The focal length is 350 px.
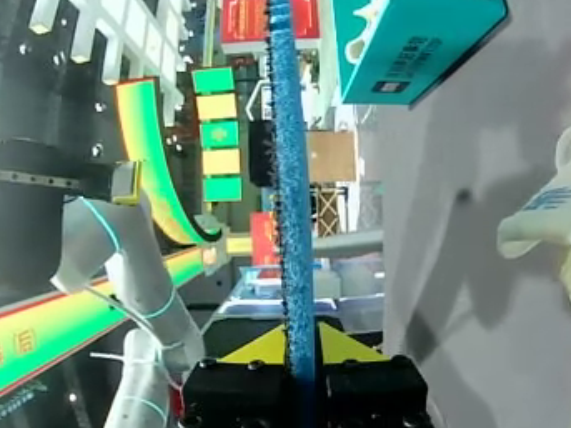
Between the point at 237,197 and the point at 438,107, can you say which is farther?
the point at 237,197

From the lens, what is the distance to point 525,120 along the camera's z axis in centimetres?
29.2

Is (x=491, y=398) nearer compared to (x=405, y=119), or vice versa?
(x=491, y=398)

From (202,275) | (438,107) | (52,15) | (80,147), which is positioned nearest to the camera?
(438,107)

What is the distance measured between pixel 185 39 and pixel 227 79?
1733 mm

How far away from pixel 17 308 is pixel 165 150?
4.313m

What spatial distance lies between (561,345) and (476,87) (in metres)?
0.321

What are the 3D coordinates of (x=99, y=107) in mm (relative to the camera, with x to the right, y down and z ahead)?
(-3841, -2123, 6278)

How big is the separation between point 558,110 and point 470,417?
0.421 m

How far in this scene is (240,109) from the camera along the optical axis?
751.3 centimetres

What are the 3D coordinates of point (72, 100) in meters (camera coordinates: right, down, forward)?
(-4.043, -2.066, 5.535)

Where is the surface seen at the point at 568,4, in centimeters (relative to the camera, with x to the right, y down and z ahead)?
(23.8, -17.6, 18.6)

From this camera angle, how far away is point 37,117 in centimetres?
474.1

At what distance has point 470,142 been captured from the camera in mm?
420

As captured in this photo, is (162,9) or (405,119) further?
(162,9)

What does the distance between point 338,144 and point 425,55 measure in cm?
460.7

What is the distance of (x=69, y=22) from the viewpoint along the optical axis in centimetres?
499.1

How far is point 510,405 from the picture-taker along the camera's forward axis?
12.02 inches

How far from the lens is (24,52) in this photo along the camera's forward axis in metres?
4.177

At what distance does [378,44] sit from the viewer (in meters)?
0.383

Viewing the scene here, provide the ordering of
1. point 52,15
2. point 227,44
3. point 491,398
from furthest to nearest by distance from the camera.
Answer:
1. point 227,44
2. point 52,15
3. point 491,398

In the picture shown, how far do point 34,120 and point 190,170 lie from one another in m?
3.714

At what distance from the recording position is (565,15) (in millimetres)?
195
